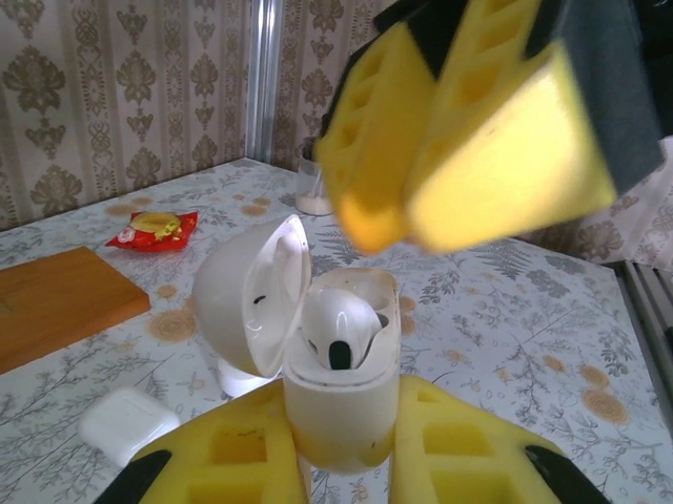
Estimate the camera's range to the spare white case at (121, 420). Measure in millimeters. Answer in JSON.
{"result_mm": 261}
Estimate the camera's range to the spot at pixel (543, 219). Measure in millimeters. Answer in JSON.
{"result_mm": 78}
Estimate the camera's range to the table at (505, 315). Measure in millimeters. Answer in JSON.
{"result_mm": 477}
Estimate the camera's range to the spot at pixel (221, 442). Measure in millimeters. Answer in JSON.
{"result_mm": 66}
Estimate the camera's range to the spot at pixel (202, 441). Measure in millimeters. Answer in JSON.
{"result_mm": 63}
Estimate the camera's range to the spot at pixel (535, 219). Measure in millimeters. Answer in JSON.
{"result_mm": 78}
